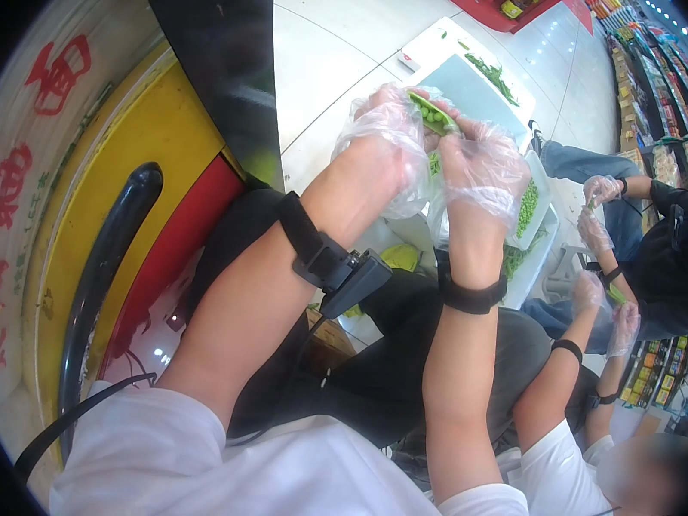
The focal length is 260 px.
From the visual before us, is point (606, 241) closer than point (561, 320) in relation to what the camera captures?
Yes

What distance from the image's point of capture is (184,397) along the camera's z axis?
5.76 inches

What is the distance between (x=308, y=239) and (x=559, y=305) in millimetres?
887

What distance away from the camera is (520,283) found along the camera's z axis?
0.772 metres

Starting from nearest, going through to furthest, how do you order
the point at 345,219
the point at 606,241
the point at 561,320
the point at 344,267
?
1. the point at 345,219
2. the point at 344,267
3. the point at 606,241
4. the point at 561,320

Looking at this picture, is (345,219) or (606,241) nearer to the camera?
(345,219)

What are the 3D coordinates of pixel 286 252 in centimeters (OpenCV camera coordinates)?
(-4.2, -0.4, 18.9)

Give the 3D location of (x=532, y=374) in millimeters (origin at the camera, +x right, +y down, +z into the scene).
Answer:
(293, 183, 305)

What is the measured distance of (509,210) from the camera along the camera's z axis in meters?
0.174

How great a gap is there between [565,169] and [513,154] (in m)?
0.963

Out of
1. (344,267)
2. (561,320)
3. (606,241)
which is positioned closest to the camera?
(344,267)

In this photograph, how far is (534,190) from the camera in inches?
28.41

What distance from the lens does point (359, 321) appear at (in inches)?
32.45

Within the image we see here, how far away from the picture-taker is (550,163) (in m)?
0.749

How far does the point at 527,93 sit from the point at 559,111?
34.5 cm

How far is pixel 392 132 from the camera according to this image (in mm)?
151

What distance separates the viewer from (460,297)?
21.2cm

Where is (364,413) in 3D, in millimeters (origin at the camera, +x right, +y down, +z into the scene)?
(26, 223, 330)

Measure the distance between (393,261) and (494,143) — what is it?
57.2 cm

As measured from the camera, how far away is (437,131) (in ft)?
0.740

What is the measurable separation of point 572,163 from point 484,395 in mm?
997

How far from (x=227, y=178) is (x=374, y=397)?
334mm
